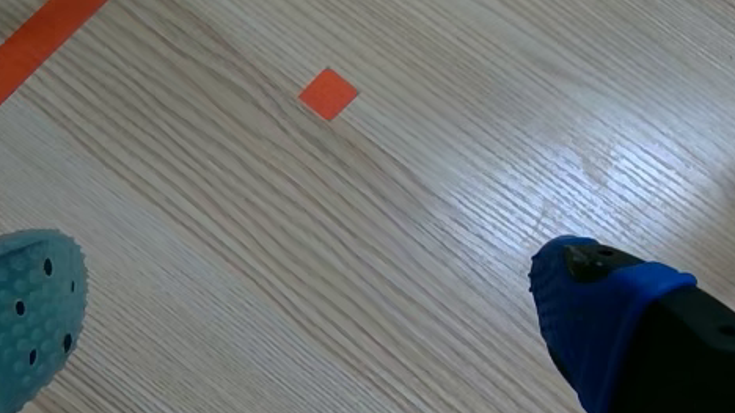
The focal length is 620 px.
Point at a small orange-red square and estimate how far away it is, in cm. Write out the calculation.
Pixel: (330, 95)
Edge pixels: (314, 108), (344, 78)
Apparent size = sqrt((344 - 314)**2 + (108 - 78)**2) = 42 px
Actual size ~ 1.9 cm
Depth = focal length * actual size / apparent size = 620 * 1.9 / 42 = 28.0 cm
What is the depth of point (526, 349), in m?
0.255
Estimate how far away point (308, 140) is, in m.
0.268
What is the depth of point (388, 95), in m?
0.274
